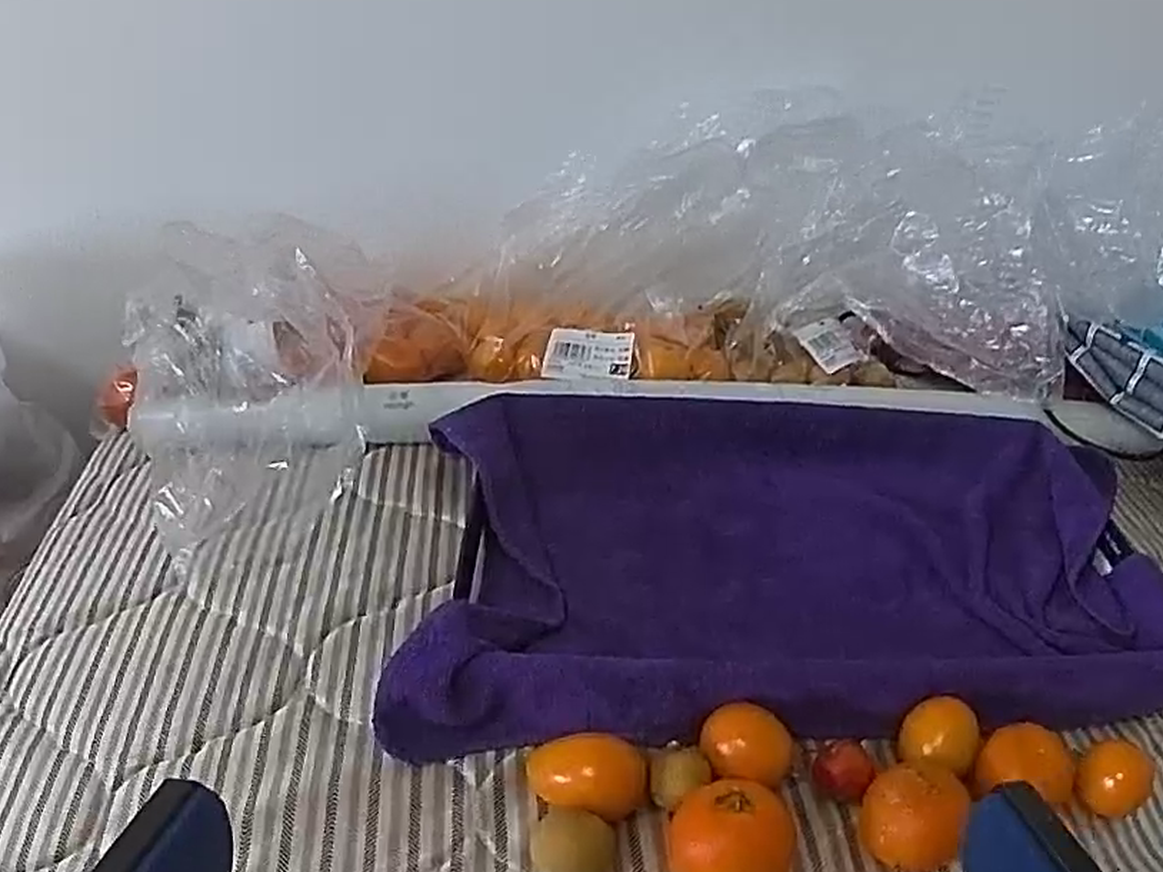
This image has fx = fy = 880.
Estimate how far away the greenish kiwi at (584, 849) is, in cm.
29.7
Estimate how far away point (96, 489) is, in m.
0.465
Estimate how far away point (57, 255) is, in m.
0.554
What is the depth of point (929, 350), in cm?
52.5
